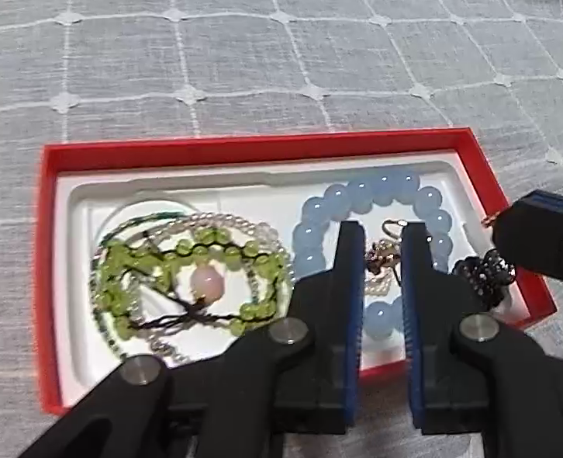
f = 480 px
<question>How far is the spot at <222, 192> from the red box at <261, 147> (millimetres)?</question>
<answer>About 23 mm.</answer>
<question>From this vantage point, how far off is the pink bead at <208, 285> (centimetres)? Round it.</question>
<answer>Roughly 16 cm from the viewpoint.</answer>
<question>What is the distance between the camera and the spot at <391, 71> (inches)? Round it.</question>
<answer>Depth: 11 in.</answer>
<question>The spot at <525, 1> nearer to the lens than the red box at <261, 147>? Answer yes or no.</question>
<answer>No.</answer>
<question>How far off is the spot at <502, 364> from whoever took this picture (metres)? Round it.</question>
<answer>Estimated at 0.07 m.</answer>
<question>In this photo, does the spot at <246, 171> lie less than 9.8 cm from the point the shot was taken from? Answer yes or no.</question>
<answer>No.</answer>
